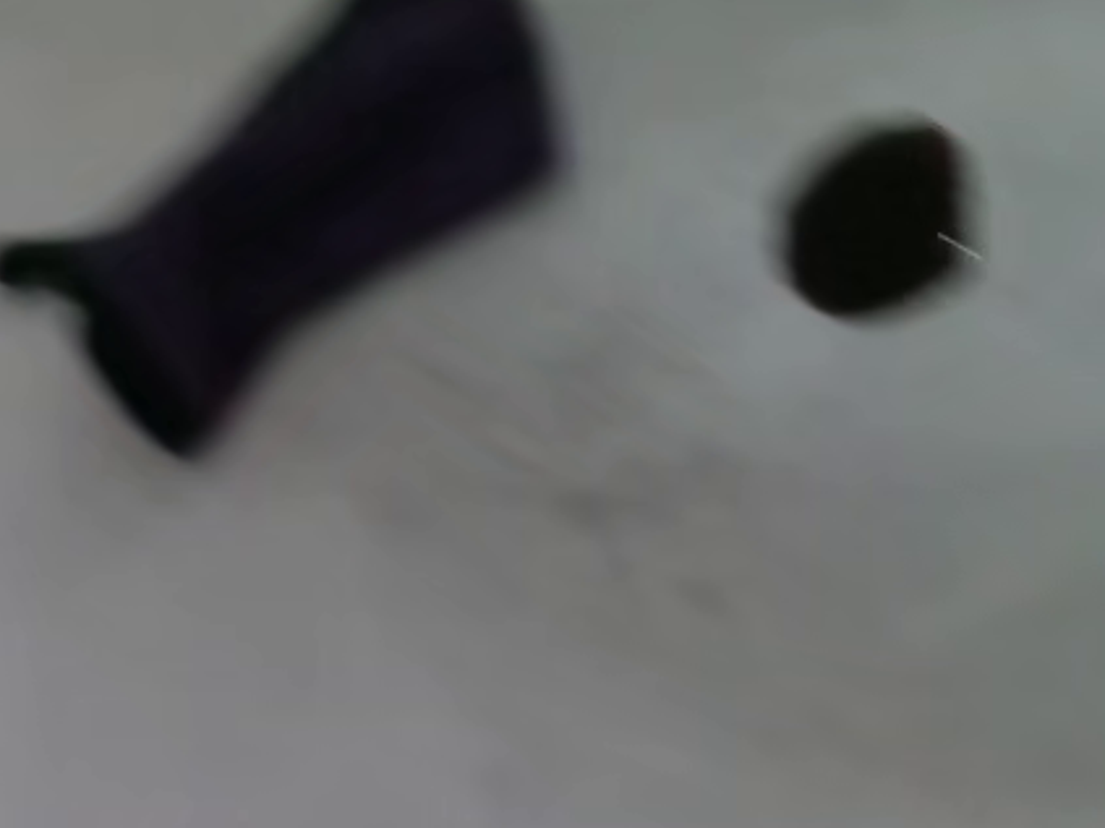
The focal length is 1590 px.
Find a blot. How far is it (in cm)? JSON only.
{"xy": [876, 220], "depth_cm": 27.6}
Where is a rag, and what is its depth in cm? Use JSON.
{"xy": [299, 194], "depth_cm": 33.2}
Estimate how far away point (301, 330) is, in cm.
34.0
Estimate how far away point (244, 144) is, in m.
0.331
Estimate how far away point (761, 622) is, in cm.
25.8
